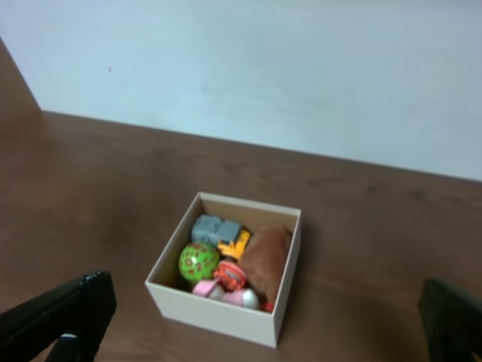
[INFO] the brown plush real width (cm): 7
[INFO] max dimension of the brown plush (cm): 10
